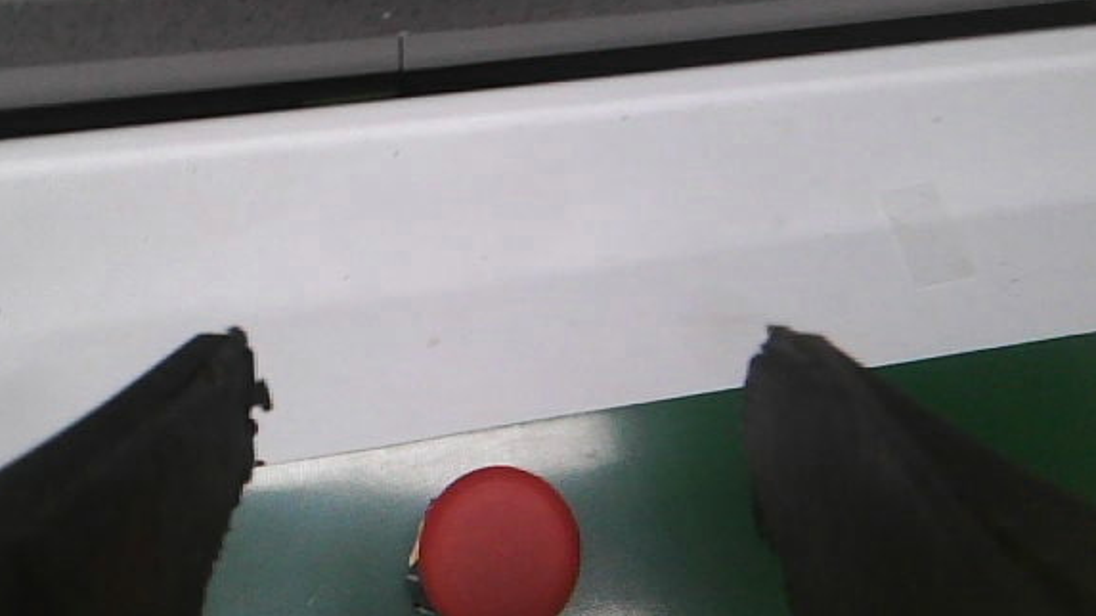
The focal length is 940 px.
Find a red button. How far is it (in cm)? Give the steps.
Pixel: (500, 534)
Endpoints: (419, 554), (578, 554)
Span in the image = 578 - 419 = 159 px
Actual span ≈ 3.9 cm
Distance from the camera = focal length · actual span / span in the image = 940 · 3.9 / 159 = 23.1 cm
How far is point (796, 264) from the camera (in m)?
0.409
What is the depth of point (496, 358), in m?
0.378
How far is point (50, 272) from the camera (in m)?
0.384
